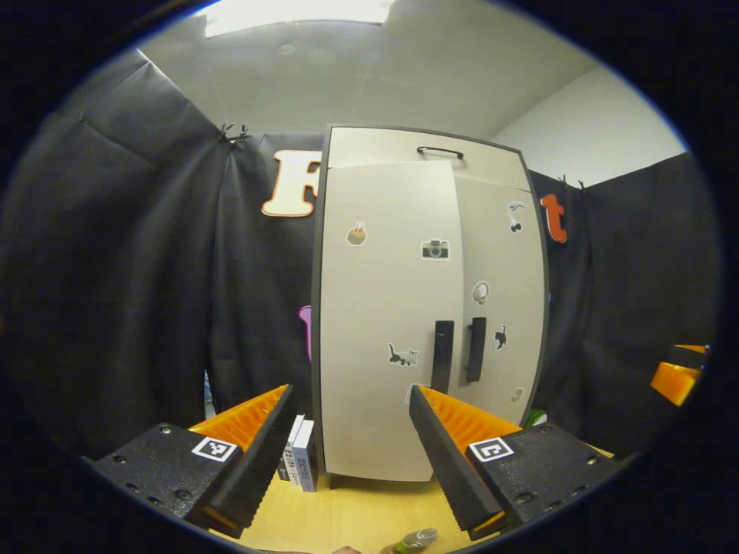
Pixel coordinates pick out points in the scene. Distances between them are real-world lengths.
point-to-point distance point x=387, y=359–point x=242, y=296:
54.3cm
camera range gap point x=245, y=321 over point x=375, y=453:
31.9cm
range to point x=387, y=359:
40.1cm
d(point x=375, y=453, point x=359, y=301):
37.0cm
